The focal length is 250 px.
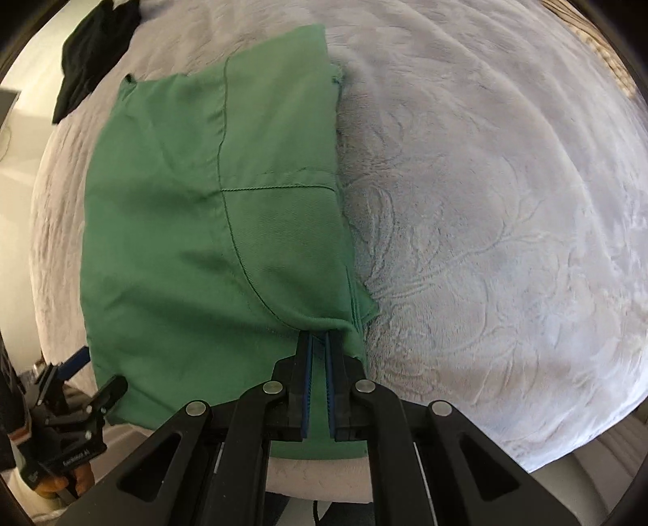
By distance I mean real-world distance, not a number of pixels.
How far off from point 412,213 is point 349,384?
9.3 centimetres

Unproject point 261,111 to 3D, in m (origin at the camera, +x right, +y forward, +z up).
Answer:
(-0.035, 0.122, 0.097)

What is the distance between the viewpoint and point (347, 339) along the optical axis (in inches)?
4.68

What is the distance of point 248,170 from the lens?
0.412 feet

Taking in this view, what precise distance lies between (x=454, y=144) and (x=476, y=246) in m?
0.062

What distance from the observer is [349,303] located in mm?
123

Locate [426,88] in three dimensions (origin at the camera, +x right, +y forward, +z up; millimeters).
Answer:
(72, 122, 127)

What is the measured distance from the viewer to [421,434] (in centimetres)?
6.3

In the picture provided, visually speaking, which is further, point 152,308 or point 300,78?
point 152,308

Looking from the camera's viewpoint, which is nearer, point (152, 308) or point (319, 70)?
point (319, 70)

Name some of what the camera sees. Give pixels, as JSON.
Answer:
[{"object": "black garment", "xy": [93, 53]}]

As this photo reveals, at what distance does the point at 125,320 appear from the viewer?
14.9 cm

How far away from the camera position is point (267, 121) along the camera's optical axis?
0.122 m

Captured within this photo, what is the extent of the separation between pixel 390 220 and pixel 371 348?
69 millimetres

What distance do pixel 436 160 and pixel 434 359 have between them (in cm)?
11.2

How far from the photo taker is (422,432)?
0.206 ft

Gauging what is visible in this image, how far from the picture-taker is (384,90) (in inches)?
5.01
